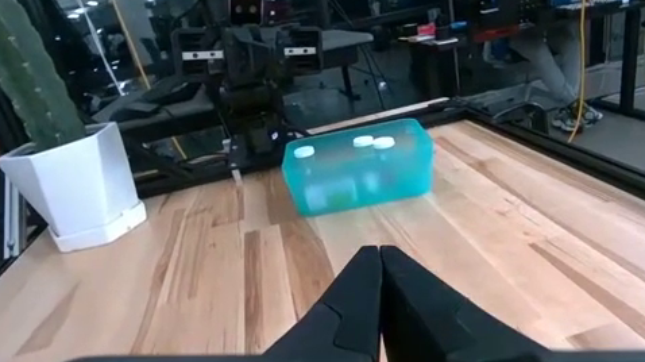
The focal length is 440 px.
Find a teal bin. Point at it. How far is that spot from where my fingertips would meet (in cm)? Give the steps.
Where the fingertips would meet: at (384, 262), depth ≈ 10.9 cm
Teal bin: at (362, 166), depth ≈ 51.0 cm
Forward = object depth - fingertip depth = 51.0 - 10.9 = 40.1 cm
Right of the fingertips ≈ 1.3 cm
Down from the fingertips ≈ -4.3 cm
Distance = sqrt(forward^2 + right^2 + down^2) = sqrt(40.1^2 + 1.3^2 + (-4.3)^2) = 40.4 cm
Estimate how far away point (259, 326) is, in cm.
36.0
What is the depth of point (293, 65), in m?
0.588
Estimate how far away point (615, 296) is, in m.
0.317
